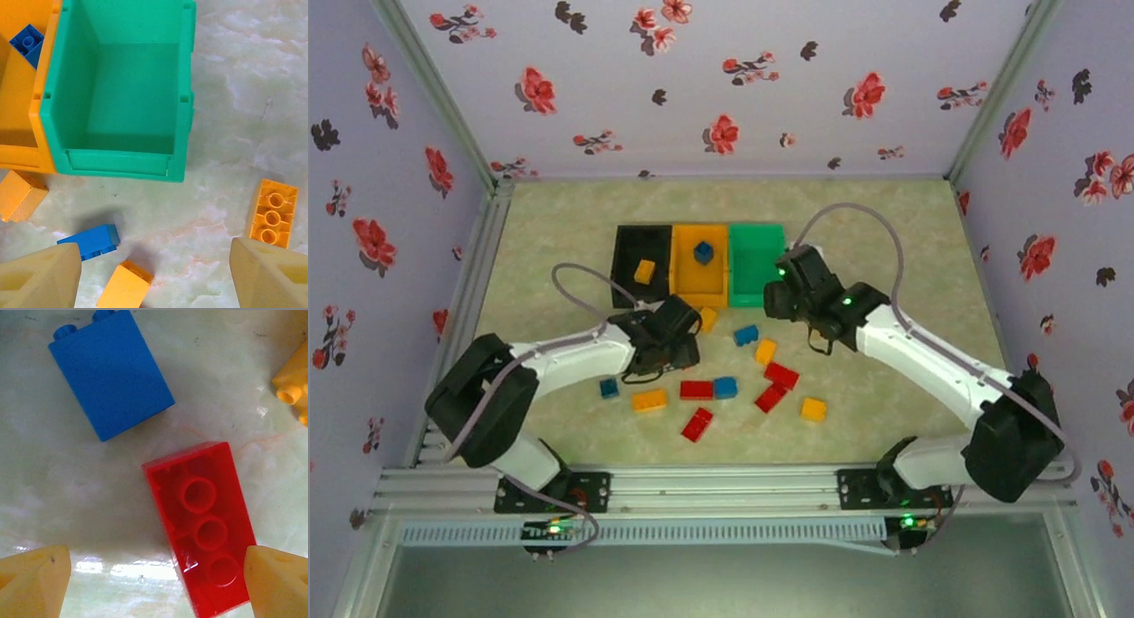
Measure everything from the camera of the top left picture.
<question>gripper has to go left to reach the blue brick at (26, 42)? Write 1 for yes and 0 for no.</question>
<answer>1</answer>
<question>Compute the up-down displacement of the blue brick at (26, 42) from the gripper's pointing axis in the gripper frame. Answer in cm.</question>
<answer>For the arm to point straight at the blue brick at (26, 42), its up/down shift in the gripper's own frame is 7.0 cm up.</answer>
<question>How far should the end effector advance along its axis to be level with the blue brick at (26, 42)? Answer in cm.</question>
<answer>The fingertips would draw even with the blue brick at (26, 42) after a forward move of 23.2 cm.</answer>
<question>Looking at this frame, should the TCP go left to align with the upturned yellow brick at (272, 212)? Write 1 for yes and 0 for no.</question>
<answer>0</answer>
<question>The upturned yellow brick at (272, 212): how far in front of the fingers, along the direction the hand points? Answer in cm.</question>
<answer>In the pointing direction, the distance still to close between the jaws and the upturned yellow brick at (272, 212) is 10.7 cm.</answer>
